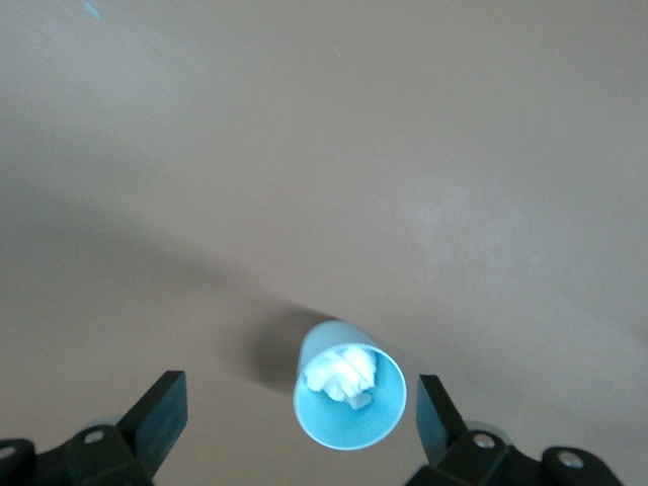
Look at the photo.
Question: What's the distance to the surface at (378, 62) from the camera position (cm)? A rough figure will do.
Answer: 31 centimeters

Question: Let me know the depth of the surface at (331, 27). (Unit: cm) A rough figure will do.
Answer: 30 centimeters

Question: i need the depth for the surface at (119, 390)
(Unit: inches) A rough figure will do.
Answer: 13 inches

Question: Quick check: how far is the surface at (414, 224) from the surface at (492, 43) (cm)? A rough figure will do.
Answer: 16 centimeters

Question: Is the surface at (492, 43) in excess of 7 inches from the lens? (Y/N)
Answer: Y

